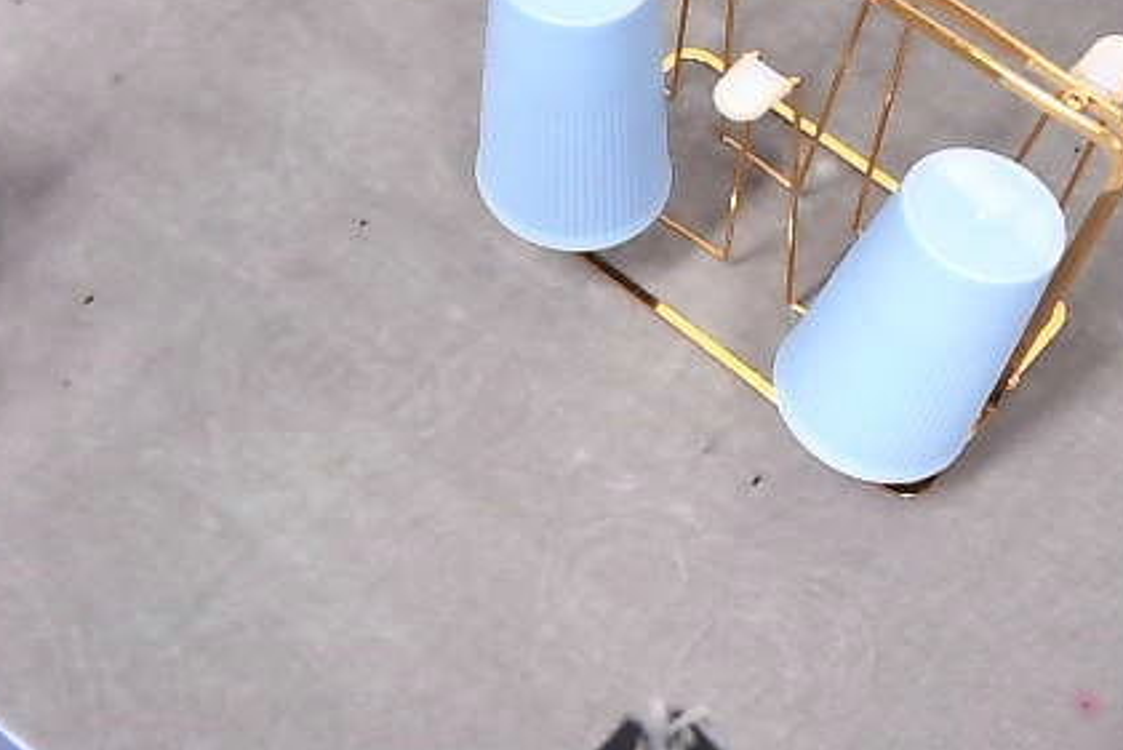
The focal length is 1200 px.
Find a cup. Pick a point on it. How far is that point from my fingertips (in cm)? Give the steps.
Where the fingertips would meet: pixel (667, 746), depth ~ 13.4 cm
Cup: pixel (574, 158), depth ~ 43.8 cm
Ahead = object depth - fingertip depth = 43.8 - 13.4 = 30.4 cm
Right of the fingertips ~ -3.4 cm
Down from the fingertips ~ -15.5 cm
Total distance = sqrt(ahead**2 + right**2 + down**2) = sqrt(30.4**2 + (-3.4)**2 + (-15.5)**2) = 34.3 cm
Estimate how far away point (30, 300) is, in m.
0.52
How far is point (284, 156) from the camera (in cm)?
55.8
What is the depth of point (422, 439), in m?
0.51
